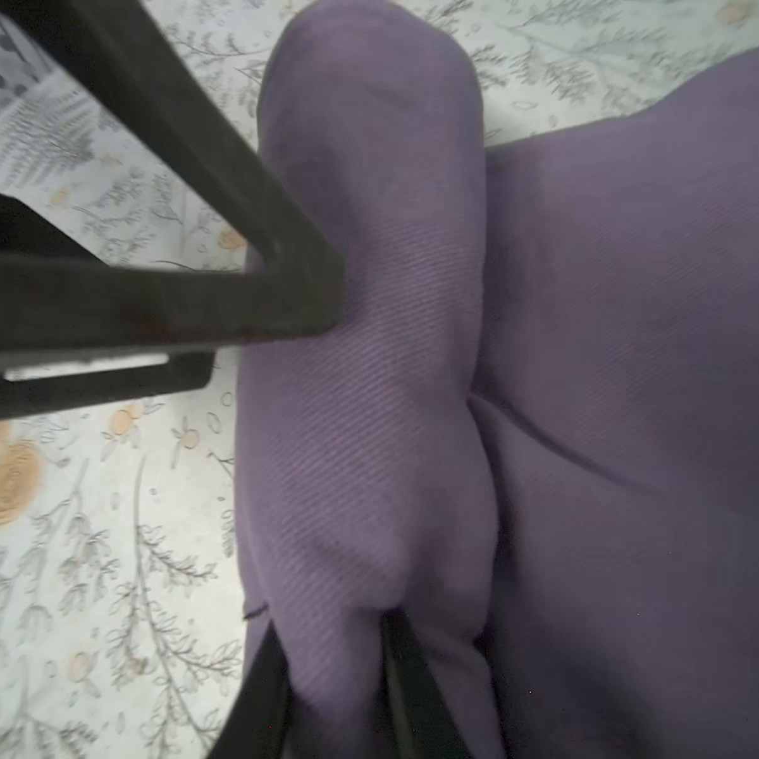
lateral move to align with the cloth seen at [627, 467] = 3.4 in to the right
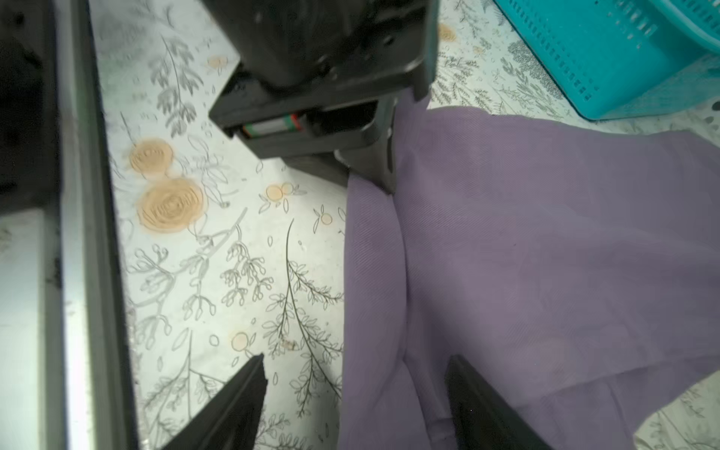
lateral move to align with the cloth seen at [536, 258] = 5.0 in to the right
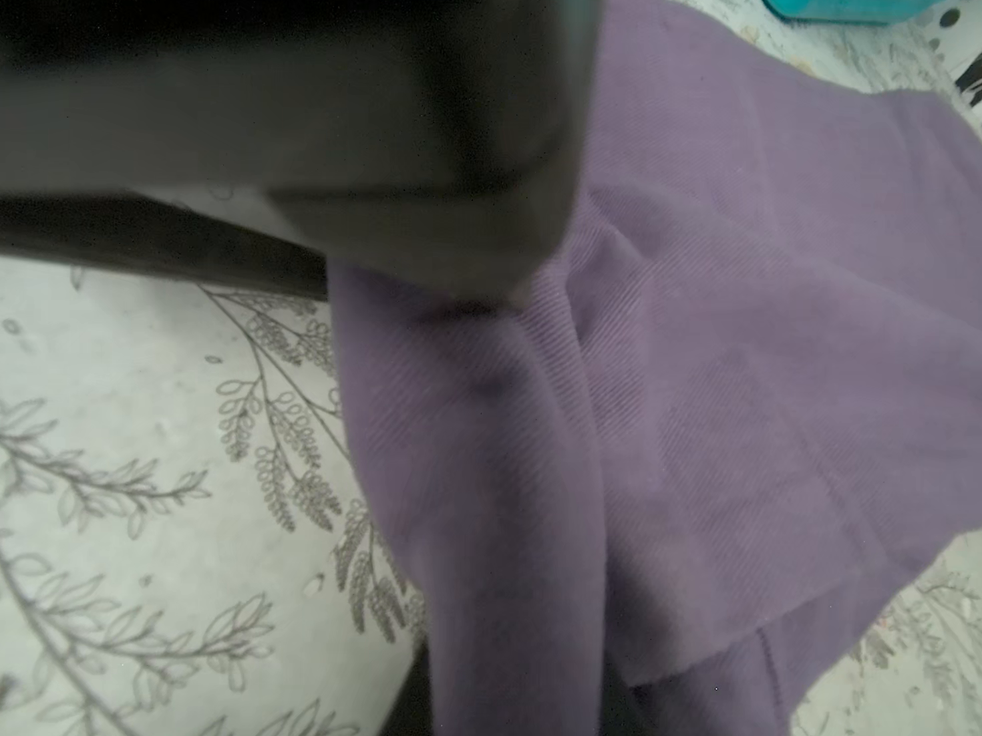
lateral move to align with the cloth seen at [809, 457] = 3.7 in to the right
